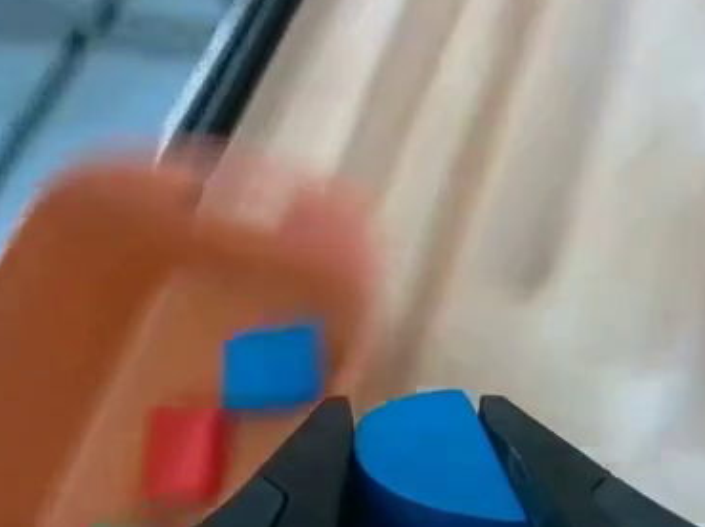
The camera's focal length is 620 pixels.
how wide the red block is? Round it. The red block is approximately 3 cm in width.
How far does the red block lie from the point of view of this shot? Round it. The red block is at a depth of 25 cm.
